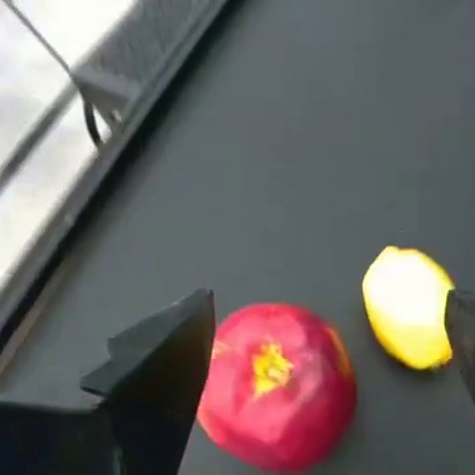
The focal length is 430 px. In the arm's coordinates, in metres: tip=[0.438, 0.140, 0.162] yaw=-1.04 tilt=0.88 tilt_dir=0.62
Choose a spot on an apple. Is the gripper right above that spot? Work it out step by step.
Apple: pixel (273, 404)
Going straight down, the gripper lands at: (340, 385)
Offset right in the picture ≈ -0.027 m
Offset up in the picture ≈ -0.008 m
Picture right, in the arm's axes = (cos(yaw), sin(yaw)) = (cos(-1.04), sin(-1.04)) = (0.506, -0.862)
Picture up, in the arm's axes = (-sin(yaw), cos(yaw)) = (0.862, 0.506)
Move = offset right × picture right + offset up × picture up = -0.027 × (0.506, -0.862) + (-0.008) × (0.862, 0.506) = (-0.021, 0.019) m
Target = tip + move = (0.438, 0.140) + (-0.021, 0.019) = (0.417, 0.159) m
Distance to move = √((-0.021)² + 0.019²) = 0.028 m
Lined up (within 0.02 m)? 0.028 ≥ 0.02, so no
